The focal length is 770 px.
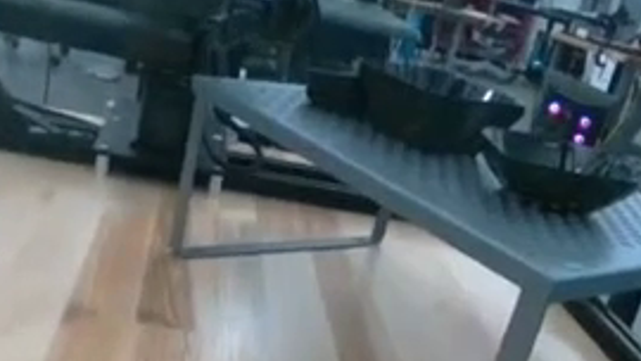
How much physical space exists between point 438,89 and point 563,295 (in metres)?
0.242

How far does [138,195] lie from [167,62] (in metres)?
0.126

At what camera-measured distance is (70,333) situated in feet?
1.474

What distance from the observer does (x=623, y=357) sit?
56.8cm

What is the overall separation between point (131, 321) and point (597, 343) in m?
0.365

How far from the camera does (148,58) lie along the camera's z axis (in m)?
0.722

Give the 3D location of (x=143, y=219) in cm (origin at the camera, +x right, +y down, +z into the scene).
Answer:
(-14.8, 3.4, 64.5)

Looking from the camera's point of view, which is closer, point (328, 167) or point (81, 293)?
point (328, 167)

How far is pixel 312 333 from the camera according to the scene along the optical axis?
20.40 inches

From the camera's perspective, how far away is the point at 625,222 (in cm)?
42.8

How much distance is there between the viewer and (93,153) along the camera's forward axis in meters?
0.750

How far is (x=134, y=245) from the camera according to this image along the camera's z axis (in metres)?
0.593

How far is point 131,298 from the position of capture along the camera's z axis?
51.0 centimetres

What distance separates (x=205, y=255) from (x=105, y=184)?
0.162 m

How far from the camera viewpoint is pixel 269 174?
780 mm

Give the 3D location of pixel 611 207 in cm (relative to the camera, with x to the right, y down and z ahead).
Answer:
(17.0, 1.7, 45.1)

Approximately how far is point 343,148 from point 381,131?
2.92 inches

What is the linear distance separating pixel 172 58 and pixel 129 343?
13.49 inches

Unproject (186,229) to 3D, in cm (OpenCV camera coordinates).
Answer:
(-10.3, 3.8, 59.0)
